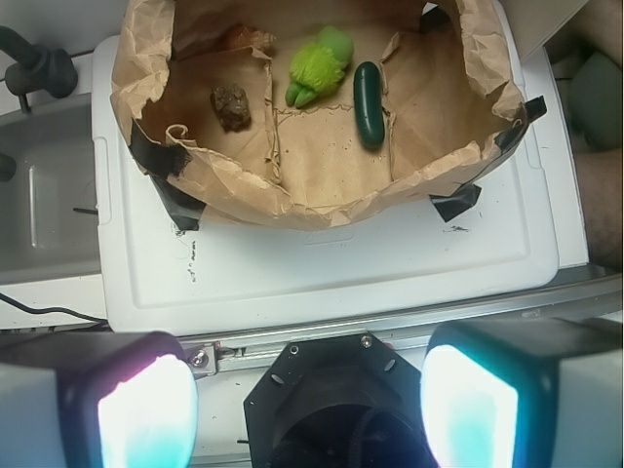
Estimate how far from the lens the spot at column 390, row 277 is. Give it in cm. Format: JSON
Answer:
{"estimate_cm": 28.0}
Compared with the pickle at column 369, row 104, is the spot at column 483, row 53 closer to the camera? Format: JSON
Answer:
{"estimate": true}
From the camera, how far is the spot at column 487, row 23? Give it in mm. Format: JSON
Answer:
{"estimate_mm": 181}
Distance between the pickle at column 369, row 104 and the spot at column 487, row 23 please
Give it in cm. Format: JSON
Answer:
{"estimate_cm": 10.9}
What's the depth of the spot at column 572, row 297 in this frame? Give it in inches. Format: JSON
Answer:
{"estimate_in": 10.7}
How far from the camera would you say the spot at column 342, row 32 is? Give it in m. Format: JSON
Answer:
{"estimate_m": 0.297}
